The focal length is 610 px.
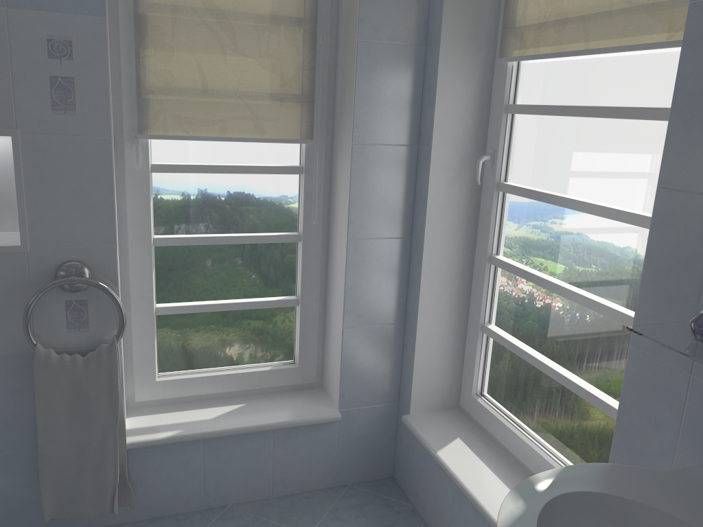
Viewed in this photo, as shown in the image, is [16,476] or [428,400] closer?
[16,476]

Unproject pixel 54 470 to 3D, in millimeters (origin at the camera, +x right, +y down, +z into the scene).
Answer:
(-947, 660, 1941)

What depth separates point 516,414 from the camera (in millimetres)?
2020

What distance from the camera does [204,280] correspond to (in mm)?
2223

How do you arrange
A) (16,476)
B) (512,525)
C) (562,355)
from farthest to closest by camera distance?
(16,476) > (562,355) > (512,525)

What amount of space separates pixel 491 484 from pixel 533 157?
103 centimetres

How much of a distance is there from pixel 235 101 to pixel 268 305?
76 cm

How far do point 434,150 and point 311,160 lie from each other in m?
0.46

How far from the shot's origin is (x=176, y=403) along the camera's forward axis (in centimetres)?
230

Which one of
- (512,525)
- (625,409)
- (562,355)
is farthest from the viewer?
(562,355)

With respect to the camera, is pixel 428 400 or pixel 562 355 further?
pixel 428 400

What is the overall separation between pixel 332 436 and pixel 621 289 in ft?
4.07

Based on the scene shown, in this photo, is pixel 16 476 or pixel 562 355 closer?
pixel 562 355

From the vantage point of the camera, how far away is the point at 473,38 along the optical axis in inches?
79.4

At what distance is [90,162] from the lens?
1808 millimetres

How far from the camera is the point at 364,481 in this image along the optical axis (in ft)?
8.02

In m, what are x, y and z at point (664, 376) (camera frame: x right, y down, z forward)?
(0.61, 0.22, 1.19)

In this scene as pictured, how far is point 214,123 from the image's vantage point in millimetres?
2065

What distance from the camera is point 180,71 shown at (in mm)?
1987

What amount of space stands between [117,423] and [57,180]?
0.78m

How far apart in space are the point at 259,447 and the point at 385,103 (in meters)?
1.31

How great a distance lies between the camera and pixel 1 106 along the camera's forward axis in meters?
1.70

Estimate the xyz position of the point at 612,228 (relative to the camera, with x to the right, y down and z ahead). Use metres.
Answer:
(0.68, -0.09, 1.59)
